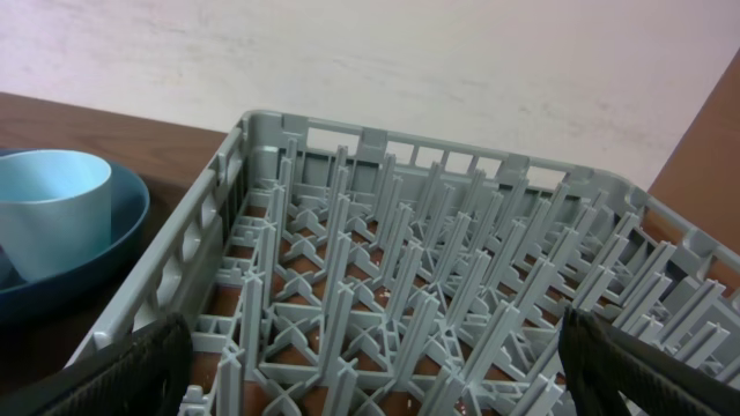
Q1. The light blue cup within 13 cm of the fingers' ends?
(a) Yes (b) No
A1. (b)

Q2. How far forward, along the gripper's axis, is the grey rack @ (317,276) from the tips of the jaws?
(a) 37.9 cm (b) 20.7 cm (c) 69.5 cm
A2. (b)

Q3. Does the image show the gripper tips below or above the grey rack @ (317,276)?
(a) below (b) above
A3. (a)

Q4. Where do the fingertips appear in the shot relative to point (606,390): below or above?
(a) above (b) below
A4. (a)

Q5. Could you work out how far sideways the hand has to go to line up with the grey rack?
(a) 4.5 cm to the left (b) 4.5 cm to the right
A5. (a)

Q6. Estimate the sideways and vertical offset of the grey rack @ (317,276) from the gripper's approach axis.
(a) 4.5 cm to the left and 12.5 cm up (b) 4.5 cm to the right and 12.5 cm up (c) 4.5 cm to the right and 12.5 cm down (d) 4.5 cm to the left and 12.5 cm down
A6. (d)

